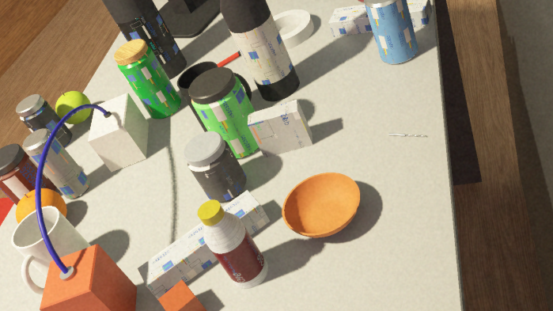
Operator: Could you estimate how far the jar at (15, 172) is from the camera? Tell me briefly.
Robot: 99.9 cm or so.
Operator: What distance separates the box at (195, 250) from the camera? Answer in a sentence.
Robot: The box at (195, 250) sits about 78.0 cm away.
Operator: Report the depth value at pixel (446, 172). Answer in a sentence.
Robot: It's 77.0 cm away.
